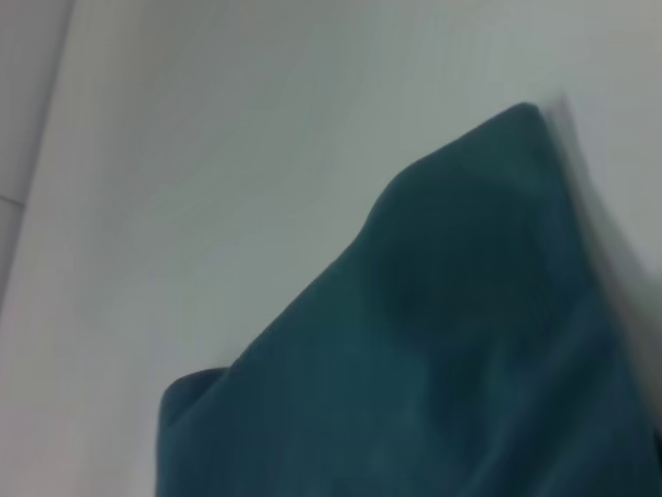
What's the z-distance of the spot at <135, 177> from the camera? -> 721 mm
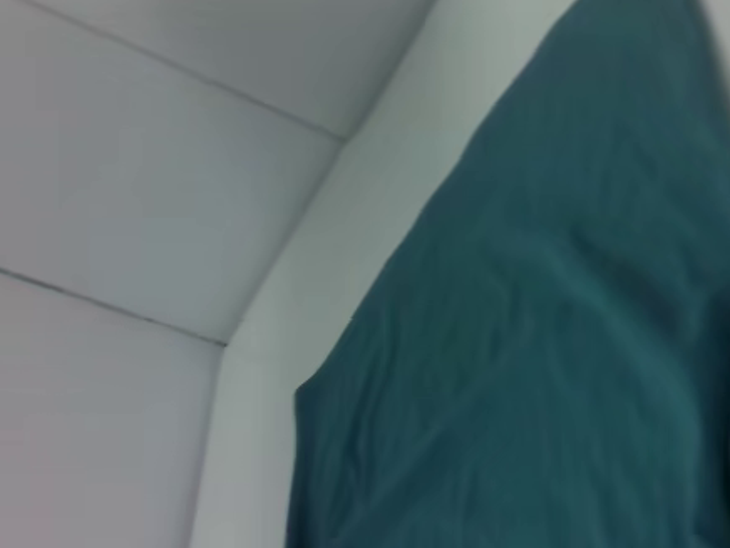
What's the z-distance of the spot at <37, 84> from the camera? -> 1070 mm
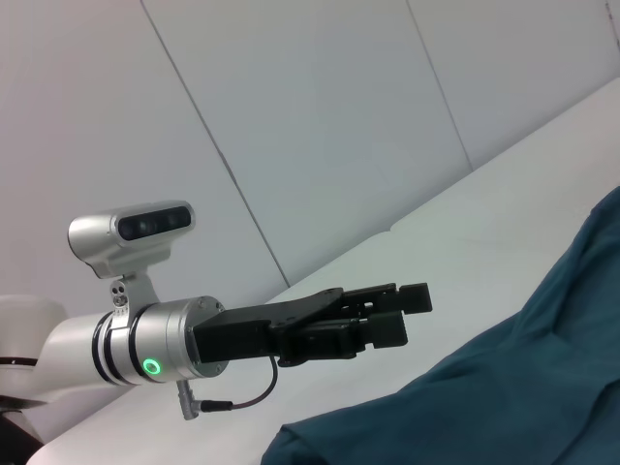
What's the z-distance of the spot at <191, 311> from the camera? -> 398 mm
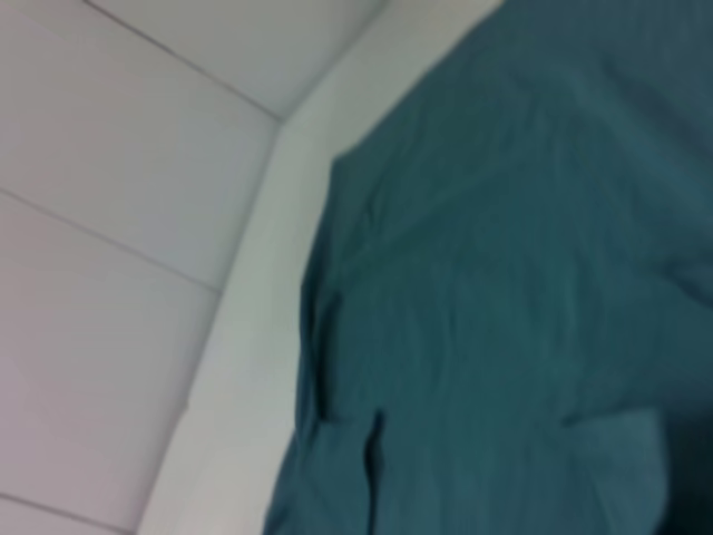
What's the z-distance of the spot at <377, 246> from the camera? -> 626 mm
